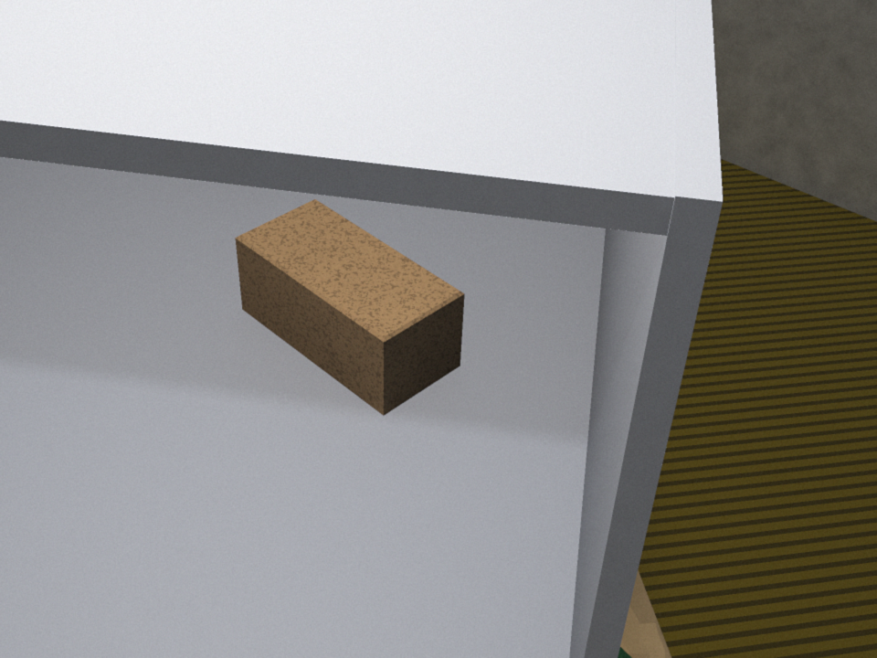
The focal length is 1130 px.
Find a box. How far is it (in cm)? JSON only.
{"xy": [351, 304], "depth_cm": 29.3}
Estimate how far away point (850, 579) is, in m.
2.068
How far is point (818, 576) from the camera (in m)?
2.072
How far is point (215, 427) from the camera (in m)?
0.295
